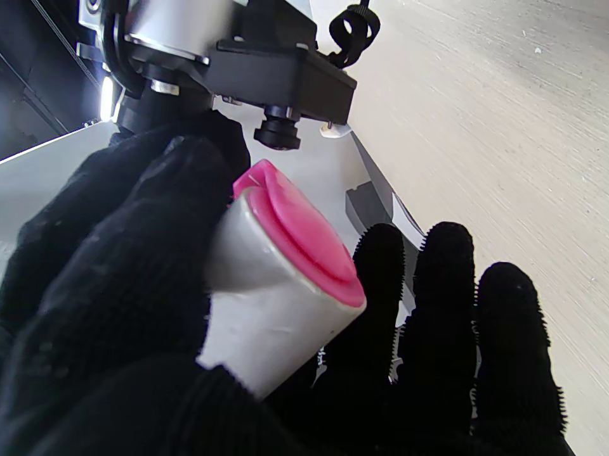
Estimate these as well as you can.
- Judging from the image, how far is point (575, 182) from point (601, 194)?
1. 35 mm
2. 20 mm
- 2.
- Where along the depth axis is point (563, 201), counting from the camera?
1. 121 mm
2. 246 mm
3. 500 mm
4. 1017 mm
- 2.
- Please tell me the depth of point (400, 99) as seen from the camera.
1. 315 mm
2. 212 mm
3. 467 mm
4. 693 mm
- 3.
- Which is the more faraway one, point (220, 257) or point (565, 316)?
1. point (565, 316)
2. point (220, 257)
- 1.
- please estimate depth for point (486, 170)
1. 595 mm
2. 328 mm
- 2.
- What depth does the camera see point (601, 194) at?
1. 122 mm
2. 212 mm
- 2.
